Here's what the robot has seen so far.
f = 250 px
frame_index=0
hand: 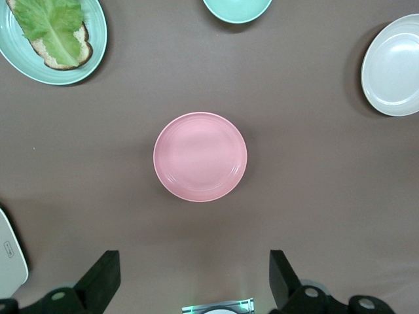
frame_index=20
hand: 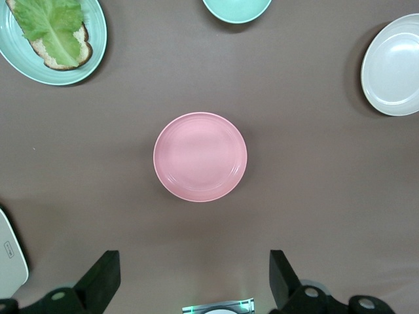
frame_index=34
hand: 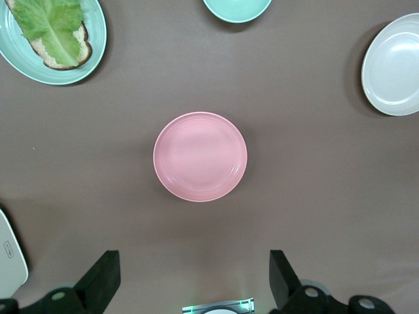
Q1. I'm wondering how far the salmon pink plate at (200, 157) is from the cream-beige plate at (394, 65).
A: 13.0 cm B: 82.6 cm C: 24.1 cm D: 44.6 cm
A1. D

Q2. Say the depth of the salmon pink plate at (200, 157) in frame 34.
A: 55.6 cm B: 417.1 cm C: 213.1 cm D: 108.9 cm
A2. A

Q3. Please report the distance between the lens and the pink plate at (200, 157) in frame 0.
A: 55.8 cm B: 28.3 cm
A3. A

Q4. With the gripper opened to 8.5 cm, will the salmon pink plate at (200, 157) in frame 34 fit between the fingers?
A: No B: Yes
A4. A

